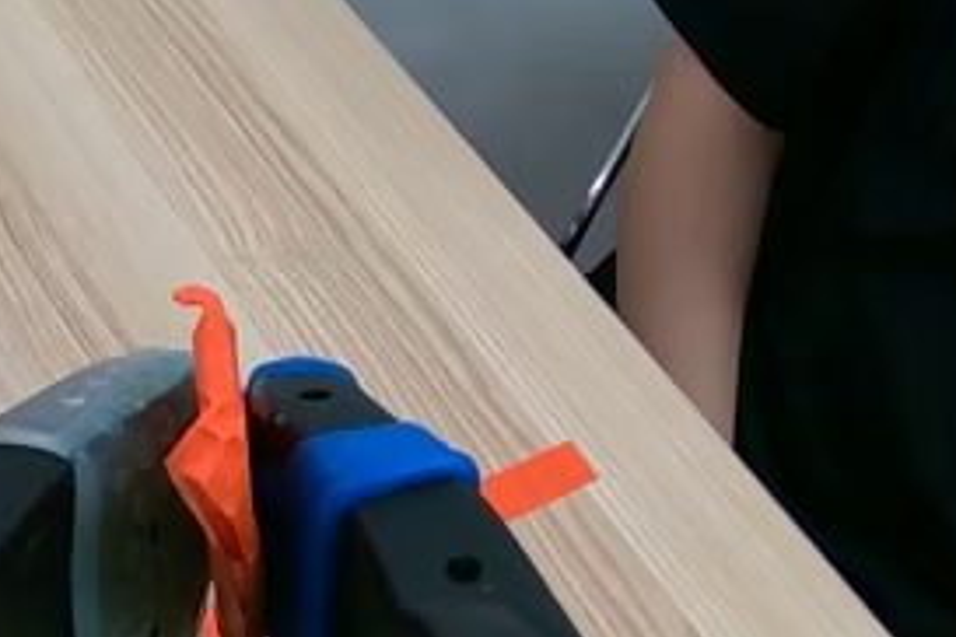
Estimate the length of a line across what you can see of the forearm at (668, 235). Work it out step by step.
Real span: about 7.4 cm
Edges: (621, 228), (756, 249)
Span in pixels = sqrt((756 - 621)^2 + (249 - 228)^2) = 137 px
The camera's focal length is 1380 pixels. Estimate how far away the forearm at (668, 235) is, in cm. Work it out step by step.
Depth = focal length * real span / span in pixels = 1380 * 7.4 / 137 = 74.5 cm
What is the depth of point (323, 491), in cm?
10.2
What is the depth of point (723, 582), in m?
0.526
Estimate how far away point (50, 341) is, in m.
0.521
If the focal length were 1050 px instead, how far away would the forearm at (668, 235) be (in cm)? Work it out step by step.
Depth = focal length * real span / span in pixels = 1050 * 7.4 / 137 = 56.7 cm
